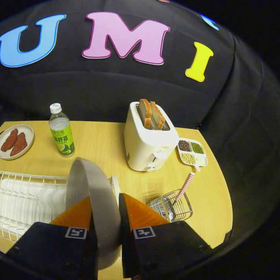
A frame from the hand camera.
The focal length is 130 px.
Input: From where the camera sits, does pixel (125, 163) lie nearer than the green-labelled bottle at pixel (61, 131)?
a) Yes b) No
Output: b) No
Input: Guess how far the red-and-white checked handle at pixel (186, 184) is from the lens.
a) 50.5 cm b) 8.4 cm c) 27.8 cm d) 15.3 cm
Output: c) 27.8 cm
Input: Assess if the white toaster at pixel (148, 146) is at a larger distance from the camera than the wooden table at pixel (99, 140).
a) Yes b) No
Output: b) No
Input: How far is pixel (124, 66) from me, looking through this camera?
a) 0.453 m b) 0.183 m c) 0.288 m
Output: a) 0.453 m
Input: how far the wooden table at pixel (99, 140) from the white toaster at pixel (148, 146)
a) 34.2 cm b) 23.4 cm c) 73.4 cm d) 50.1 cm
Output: b) 23.4 cm
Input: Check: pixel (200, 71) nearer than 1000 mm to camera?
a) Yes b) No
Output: a) Yes
